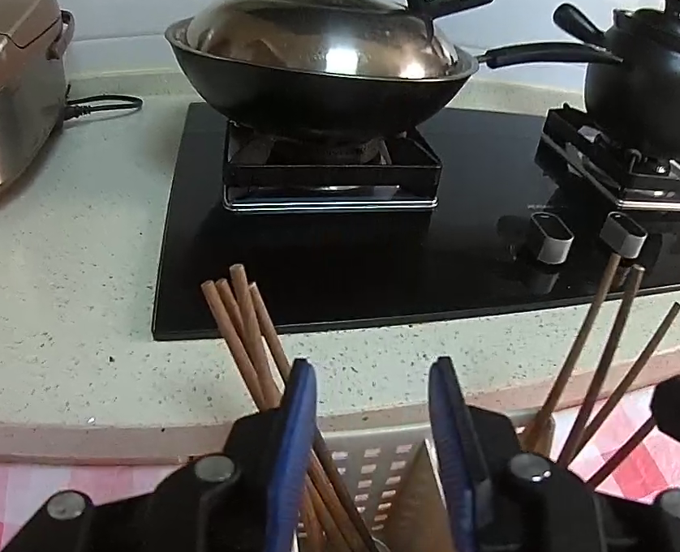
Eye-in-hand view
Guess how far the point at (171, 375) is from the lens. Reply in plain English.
The point at (171, 375) has a depth from the camera of 318 mm.
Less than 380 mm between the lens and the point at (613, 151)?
No
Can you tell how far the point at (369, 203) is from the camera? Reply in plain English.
From where the picture was taken, the point at (369, 203) is about 489 mm away.
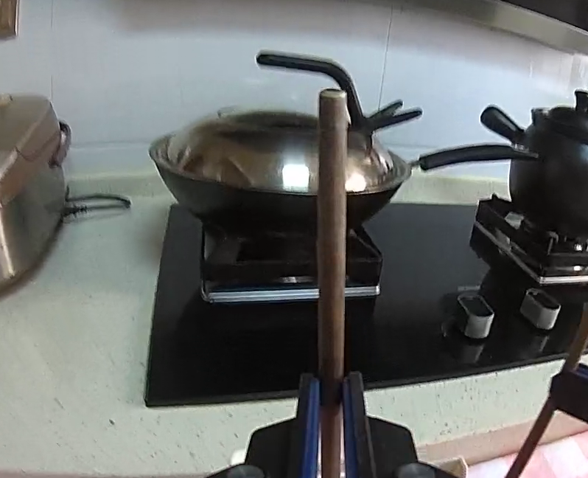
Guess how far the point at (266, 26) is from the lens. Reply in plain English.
The point at (266, 26) has a depth from the camera of 741 mm.
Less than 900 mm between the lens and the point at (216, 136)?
Yes
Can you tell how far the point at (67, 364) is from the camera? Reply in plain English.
From where the picture was taken, the point at (67, 364) is about 405 mm away.
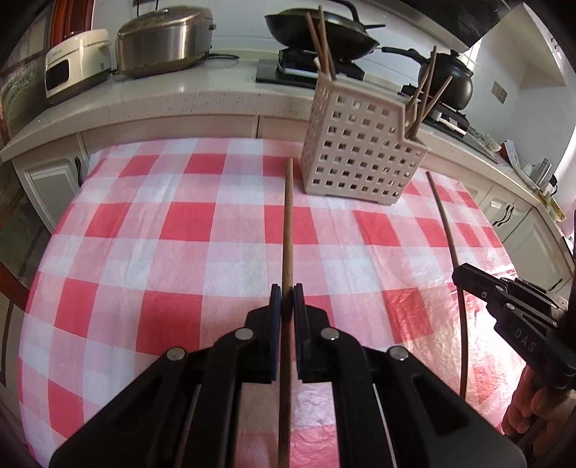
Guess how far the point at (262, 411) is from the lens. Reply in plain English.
The point at (262, 411) has a depth from the camera of 125 mm.
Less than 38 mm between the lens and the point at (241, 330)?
No
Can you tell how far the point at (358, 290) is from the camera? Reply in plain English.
From where the picture was taken, the point at (358, 290) is about 205 mm away.
